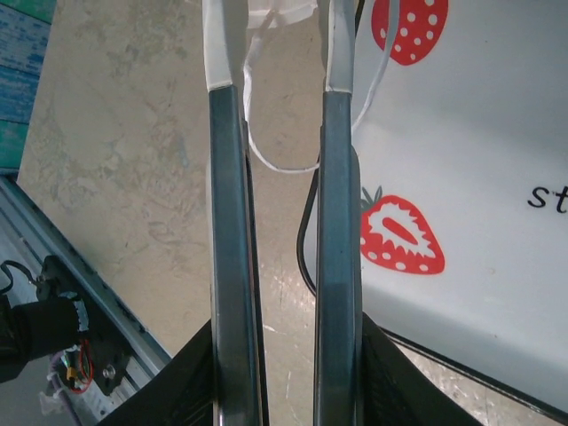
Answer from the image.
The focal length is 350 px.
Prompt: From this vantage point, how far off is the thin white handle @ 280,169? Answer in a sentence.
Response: The camera is separated from the thin white handle @ 280,169 by 26.9 centimetres.

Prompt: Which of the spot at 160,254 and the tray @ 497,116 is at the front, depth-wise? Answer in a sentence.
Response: Of the two, the spot at 160,254 and the tray @ 497,116, the one nearest the camera is the tray @ 497,116.

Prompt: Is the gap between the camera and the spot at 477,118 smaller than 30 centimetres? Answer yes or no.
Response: yes

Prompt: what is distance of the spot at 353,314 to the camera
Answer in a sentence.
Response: The spot at 353,314 has a depth from the camera of 7.6 centimetres.

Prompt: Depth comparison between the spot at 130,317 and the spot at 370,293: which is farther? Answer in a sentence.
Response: In this photo, of the spot at 130,317 and the spot at 370,293, the more distant one is the spot at 130,317.

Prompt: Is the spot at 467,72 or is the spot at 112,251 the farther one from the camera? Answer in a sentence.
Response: Between the spot at 467,72 and the spot at 112,251, the object deeper in the scene is the spot at 112,251.

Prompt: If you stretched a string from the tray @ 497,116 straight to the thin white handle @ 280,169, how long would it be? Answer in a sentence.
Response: distance from the tray @ 497,116 to the thin white handle @ 280,169 is roughly 14.6 centimetres

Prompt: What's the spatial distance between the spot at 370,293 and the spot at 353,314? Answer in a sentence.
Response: The distance of the spot at 370,293 from the spot at 353,314 is about 16.2 centimetres.

